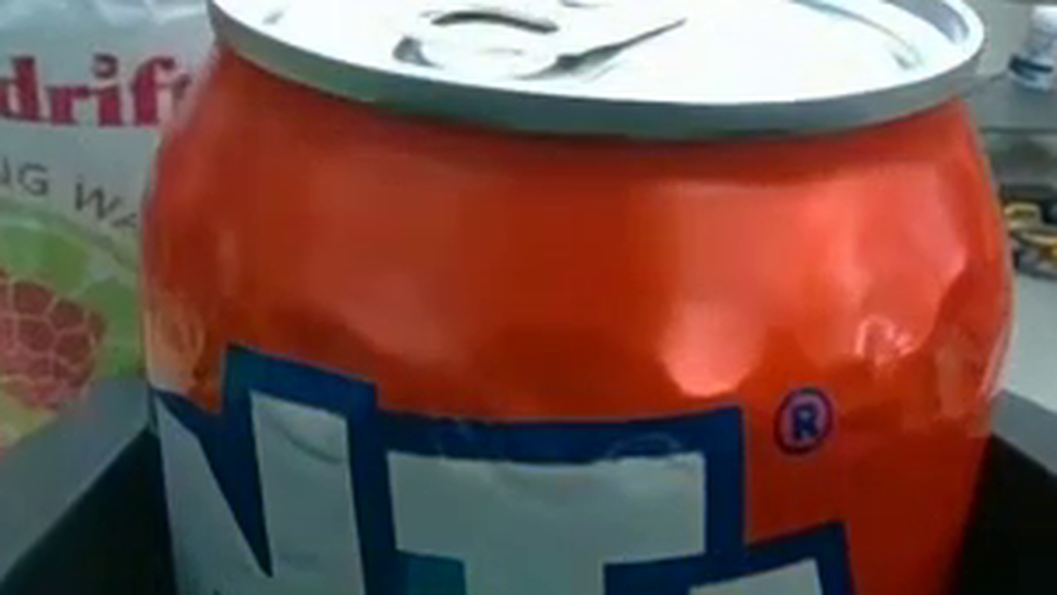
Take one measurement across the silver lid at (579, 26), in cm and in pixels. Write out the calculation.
Actual size ≈ 4.8 cm
Edge pixels: (210, 3), (978, 52)
Size in the image = √((978 − 210)² + (52 − 3)²) = 770 px
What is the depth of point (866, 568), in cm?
6.8
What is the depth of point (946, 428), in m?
0.068
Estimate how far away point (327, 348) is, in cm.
6.3
